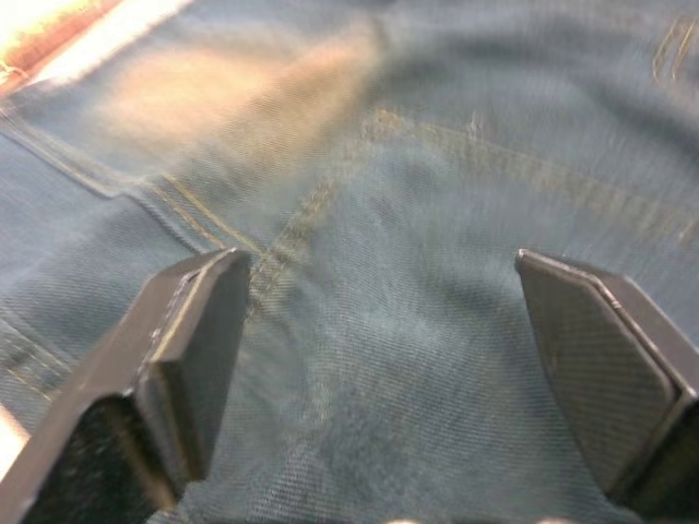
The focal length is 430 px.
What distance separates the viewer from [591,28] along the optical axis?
0.528 ft

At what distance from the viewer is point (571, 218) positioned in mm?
128

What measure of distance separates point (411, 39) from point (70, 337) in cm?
17.8

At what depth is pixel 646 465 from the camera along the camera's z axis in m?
0.062

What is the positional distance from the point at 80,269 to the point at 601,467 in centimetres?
16.2

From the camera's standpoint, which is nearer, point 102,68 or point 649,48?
point 649,48

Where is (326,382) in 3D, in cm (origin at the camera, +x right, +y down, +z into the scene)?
(-0.6, 3.2, 11.0)

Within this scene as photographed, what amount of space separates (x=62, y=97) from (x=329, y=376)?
0.842 feet

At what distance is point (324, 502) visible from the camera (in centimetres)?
9.2

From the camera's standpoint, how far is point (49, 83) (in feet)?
0.880

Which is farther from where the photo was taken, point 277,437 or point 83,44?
point 83,44

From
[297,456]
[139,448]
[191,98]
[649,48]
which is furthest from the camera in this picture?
[191,98]

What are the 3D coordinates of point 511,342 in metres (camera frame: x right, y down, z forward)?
(0.041, 0.021, 0.107)

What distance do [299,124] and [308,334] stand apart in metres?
0.094

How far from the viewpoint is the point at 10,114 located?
0.253 metres

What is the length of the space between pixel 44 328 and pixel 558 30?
0.708ft

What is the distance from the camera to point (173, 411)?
0.202 feet

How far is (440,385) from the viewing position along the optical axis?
0.341 feet

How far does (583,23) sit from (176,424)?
0.193 m

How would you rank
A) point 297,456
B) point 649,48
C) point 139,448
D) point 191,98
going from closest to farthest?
1. point 139,448
2. point 297,456
3. point 649,48
4. point 191,98

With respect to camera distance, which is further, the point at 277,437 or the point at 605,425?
the point at 277,437

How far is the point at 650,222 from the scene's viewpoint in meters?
0.120

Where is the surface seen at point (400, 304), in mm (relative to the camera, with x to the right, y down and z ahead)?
(14, 13, 120)
